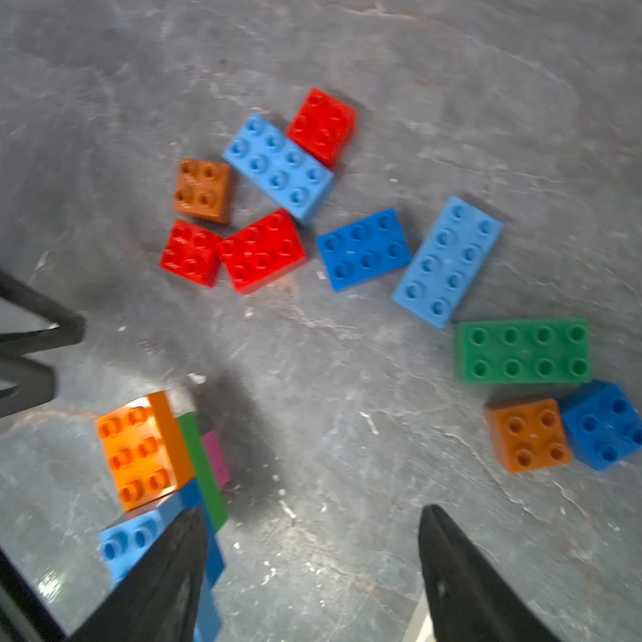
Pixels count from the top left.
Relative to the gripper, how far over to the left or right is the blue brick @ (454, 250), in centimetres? Looks like 7.8 cm to the right.
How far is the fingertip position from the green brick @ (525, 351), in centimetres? About 15.5 cm.
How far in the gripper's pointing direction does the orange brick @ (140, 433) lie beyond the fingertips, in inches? 3.1 in more.
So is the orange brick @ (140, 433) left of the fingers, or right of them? Left!
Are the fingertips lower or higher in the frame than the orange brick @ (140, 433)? In the frame, the fingertips appear lower than the orange brick @ (140, 433).
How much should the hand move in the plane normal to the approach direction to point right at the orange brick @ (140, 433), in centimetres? It's 8.9 cm to the left and 4.3 cm down.
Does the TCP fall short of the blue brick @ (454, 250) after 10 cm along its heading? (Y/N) Y
